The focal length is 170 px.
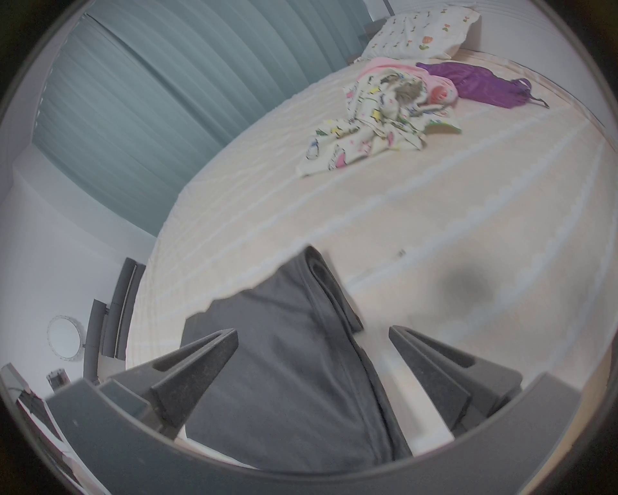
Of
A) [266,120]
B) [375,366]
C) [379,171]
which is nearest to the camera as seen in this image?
[375,366]

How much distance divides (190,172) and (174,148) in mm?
299

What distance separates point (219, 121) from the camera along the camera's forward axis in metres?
1.088

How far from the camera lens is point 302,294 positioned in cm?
16.8

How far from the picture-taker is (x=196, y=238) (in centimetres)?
43.9

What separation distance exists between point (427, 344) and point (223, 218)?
0.440 metres

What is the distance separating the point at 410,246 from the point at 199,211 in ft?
2.152

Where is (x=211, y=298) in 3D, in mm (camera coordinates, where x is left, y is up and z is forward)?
(178, -92, 272)

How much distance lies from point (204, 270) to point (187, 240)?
0.788 ft

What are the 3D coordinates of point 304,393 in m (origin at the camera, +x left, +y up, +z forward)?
(0.003, -0.133, 0.123)

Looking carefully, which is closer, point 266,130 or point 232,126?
point 266,130

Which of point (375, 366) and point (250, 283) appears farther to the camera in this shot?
point (250, 283)

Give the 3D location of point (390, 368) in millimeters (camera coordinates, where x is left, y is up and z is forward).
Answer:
(-68, -100, 112)

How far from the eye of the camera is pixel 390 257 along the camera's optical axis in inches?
6.11

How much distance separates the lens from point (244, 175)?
0.459m

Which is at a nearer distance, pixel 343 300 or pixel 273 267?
pixel 343 300

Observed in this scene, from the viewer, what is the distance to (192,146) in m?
1.182

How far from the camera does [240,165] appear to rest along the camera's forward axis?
53.1 centimetres

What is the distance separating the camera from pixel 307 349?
14.4cm

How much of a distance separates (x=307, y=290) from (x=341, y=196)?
13.6cm

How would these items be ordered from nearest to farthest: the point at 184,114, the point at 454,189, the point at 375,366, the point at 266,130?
the point at 375,366, the point at 454,189, the point at 266,130, the point at 184,114

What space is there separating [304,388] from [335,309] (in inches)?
3.20

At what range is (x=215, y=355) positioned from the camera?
0.066 meters
